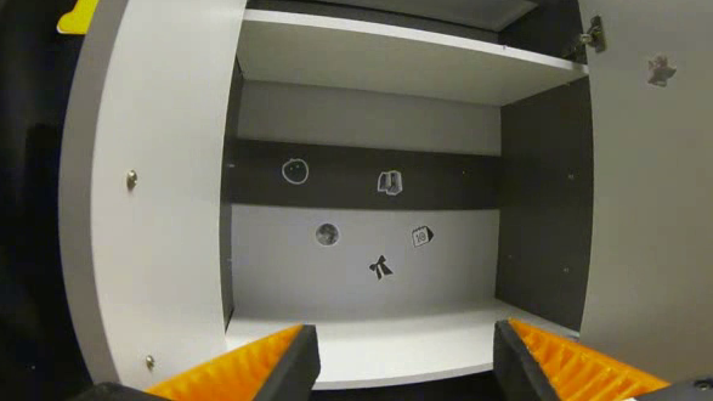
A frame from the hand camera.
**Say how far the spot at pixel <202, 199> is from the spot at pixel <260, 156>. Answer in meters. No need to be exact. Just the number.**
0.36

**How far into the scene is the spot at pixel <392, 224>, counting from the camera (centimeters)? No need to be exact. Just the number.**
68

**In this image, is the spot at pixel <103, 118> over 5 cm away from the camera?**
yes

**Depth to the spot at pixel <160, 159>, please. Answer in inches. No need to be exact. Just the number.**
7

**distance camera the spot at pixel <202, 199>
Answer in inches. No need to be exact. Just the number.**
12

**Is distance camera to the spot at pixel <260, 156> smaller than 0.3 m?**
no

